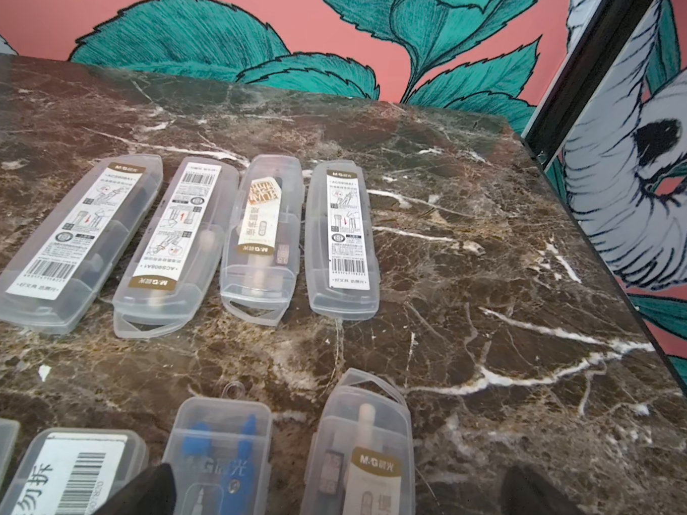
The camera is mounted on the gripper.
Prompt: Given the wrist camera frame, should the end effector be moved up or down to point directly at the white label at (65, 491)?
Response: Down

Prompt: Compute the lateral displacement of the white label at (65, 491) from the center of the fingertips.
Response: 102 millimetres left

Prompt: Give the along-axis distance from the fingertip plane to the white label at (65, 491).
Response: 19 millimetres

